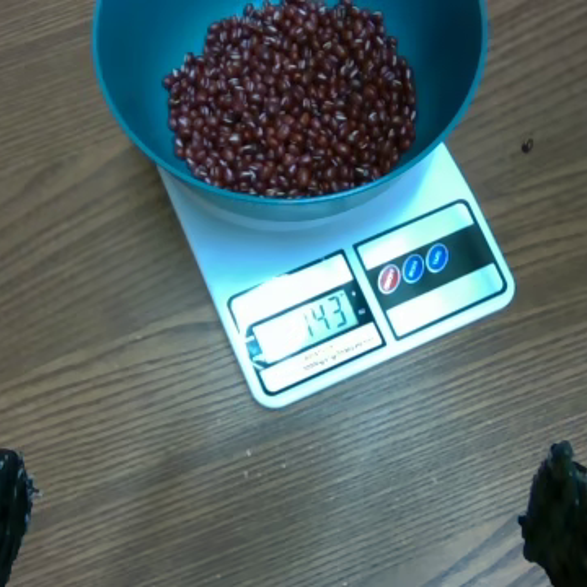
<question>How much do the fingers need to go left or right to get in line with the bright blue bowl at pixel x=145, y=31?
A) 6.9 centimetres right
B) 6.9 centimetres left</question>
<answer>B</answer>
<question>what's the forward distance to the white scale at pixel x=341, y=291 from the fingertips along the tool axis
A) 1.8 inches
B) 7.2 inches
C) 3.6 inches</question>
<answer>B</answer>
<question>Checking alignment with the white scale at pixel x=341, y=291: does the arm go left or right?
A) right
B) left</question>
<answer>A</answer>
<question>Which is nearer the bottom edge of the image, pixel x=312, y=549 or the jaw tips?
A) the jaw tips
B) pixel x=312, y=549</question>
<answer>B</answer>
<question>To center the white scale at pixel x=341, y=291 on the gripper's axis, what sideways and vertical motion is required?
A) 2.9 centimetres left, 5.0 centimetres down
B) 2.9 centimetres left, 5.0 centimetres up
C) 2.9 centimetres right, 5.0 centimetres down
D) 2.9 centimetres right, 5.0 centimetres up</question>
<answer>C</answer>
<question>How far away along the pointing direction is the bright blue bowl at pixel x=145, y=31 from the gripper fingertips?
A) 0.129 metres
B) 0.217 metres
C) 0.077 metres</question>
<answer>B</answer>
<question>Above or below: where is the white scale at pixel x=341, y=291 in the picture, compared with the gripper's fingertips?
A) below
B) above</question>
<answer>B</answer>
